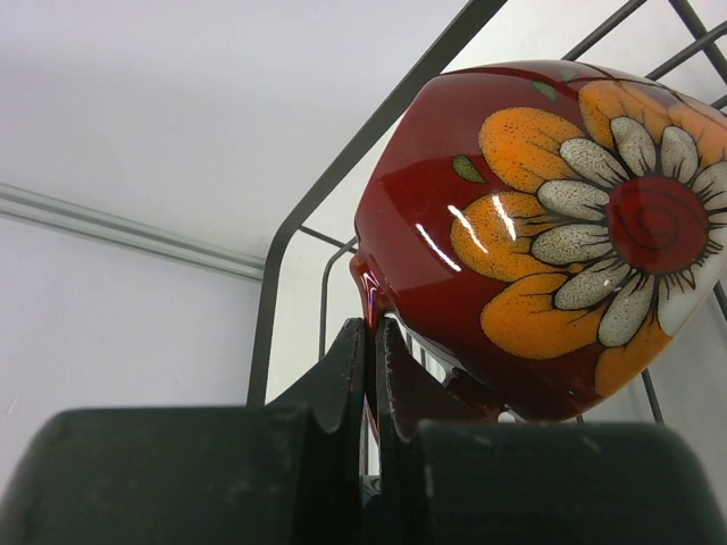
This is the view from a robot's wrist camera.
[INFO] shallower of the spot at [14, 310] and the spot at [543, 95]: The spot at [543, 95]
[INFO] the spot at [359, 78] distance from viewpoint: 423 mm
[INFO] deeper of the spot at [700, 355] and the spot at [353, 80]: The spot at [353, 80]
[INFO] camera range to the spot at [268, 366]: 246 mm
